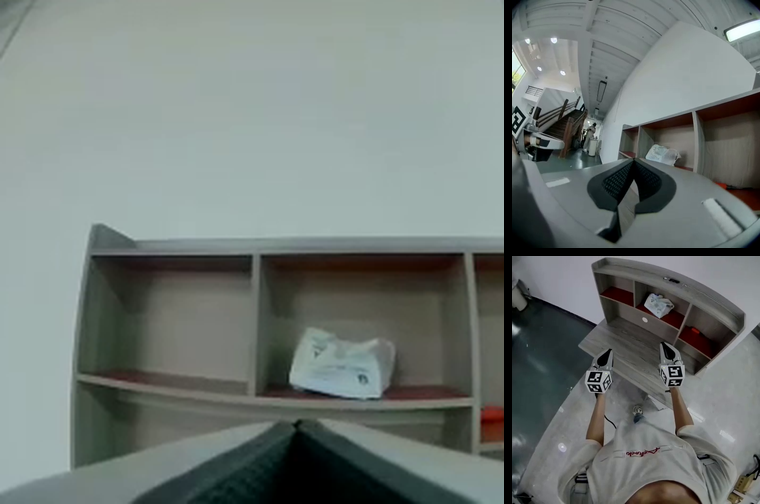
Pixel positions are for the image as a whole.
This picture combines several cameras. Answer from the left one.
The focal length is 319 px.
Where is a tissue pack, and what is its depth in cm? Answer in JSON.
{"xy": [341, 362], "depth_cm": 44.3}
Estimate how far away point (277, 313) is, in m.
0.574
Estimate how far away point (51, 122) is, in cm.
76.9
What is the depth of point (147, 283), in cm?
61.0
